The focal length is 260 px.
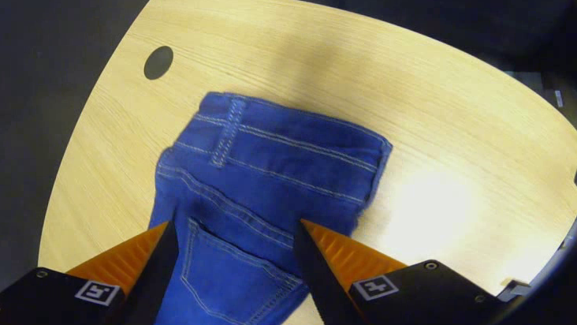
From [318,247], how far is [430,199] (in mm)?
127

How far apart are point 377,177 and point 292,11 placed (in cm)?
22.7

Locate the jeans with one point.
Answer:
(257, 178)

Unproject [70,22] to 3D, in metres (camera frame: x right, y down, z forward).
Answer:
(-0.338, -0.245, 0.231)

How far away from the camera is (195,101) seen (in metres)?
0.275

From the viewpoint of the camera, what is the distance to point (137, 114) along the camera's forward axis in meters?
0.302

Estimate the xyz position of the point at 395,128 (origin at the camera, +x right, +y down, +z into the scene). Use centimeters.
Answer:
(9.6, -3.0, 21.0)

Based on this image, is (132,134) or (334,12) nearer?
(334,12)

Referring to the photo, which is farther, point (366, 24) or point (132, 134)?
point (132, 134)

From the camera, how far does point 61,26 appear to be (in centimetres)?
22.0

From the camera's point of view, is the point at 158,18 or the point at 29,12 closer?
the point at 29,12

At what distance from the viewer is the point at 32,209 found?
36.0 cm

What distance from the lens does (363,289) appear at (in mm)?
80

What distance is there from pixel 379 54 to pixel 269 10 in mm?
152

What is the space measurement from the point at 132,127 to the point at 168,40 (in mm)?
159

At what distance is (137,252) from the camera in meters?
0.104

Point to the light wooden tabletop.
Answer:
(463, 92)

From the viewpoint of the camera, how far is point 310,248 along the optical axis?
5.24 inches

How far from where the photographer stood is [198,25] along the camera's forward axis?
0.290m
